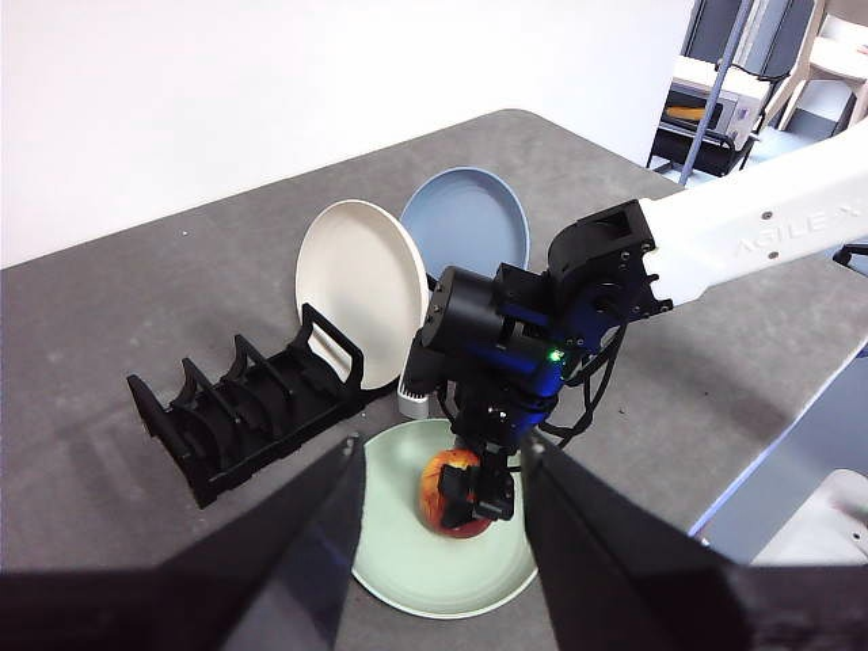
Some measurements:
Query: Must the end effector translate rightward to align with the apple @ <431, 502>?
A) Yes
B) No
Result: B
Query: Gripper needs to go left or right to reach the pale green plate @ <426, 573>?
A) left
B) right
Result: A
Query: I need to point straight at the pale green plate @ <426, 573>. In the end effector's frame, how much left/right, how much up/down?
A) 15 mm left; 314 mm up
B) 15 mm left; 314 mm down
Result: B
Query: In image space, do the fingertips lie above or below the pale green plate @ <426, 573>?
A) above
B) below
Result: A
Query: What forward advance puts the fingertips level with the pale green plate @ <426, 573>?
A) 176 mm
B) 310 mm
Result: B
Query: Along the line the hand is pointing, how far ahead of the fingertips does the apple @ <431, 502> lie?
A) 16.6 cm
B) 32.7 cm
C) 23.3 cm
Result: B
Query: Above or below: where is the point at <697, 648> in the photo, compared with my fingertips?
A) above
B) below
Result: B
